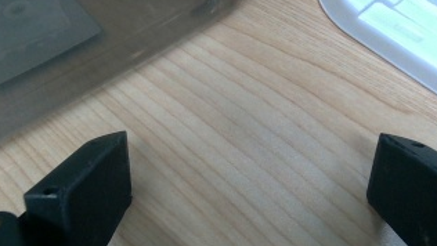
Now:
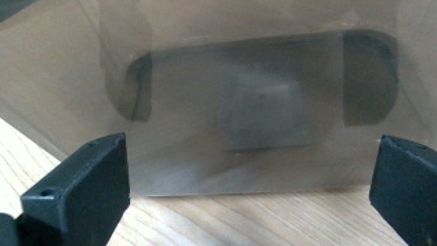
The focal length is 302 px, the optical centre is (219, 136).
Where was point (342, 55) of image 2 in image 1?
out of view
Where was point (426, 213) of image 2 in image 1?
on the gripper
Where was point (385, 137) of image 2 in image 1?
on the gripper
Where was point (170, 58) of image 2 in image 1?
out of view
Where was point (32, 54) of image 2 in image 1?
out of view
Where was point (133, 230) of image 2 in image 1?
out of view
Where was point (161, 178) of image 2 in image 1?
out of view
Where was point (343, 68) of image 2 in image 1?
out of view
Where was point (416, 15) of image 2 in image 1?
out of view
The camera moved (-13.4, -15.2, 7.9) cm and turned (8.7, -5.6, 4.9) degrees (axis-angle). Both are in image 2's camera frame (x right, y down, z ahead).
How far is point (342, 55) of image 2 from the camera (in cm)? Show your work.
In image 1: out of view, so can't triangulate
Depth by eye: about 6.8 cm
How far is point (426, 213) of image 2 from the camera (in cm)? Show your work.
In image 1: it moves with the camera, so can't triangulate
Depth by eye: about 7.1 cm
